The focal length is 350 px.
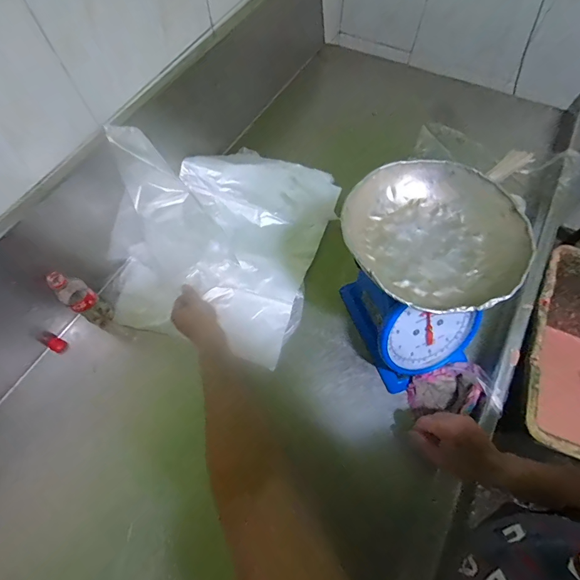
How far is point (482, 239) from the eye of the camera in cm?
54.2

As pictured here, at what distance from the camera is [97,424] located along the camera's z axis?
30.30 inches

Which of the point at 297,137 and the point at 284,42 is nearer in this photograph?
the point at 284,42

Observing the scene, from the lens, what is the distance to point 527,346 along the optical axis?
2.348 ft

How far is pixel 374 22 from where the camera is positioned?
1463 millimetres

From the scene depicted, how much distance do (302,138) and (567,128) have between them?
887mm

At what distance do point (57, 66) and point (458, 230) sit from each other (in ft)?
2.373

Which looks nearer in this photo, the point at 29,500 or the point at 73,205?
the point at 29,500

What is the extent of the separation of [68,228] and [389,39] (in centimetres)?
148.0

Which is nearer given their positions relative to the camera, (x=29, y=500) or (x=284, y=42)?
(x=29, y=500)

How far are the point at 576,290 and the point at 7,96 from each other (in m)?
1.283

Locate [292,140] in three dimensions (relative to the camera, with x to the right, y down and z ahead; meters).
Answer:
(0.009, -0.623, 1.454)

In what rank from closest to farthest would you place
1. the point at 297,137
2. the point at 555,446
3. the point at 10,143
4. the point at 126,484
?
the point at 10,143
the point at 555,446
the point at 126,484
the point at 297,137

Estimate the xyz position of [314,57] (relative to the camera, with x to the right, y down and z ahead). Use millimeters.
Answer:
(91, -852, 1276)

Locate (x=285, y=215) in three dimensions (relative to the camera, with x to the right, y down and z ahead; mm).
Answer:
(-11, -192, 902)

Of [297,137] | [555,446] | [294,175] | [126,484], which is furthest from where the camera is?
[297,137]

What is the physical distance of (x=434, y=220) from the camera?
573 mm

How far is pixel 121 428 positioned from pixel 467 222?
82.6 cm

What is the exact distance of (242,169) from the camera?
0.929 m

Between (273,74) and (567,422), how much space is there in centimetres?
160.0

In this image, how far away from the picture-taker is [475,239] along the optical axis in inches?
21.55

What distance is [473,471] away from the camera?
53.9cm

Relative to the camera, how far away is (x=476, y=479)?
0.536 m
